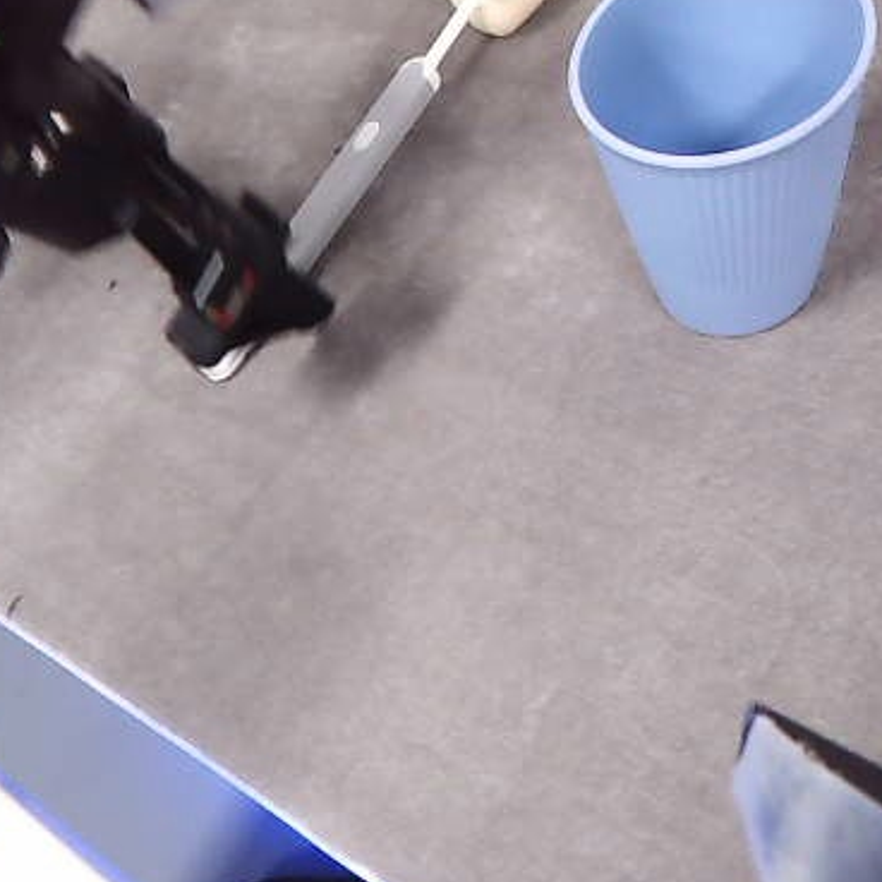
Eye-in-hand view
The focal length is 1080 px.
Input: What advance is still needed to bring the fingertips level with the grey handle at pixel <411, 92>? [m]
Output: 0.380 m.
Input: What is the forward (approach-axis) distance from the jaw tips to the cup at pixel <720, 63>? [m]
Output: 0.265 m.
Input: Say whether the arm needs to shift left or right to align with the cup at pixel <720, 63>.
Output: Right.
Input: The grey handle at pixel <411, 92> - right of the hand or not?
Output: Yes.
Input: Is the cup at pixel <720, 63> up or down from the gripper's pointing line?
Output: Up.
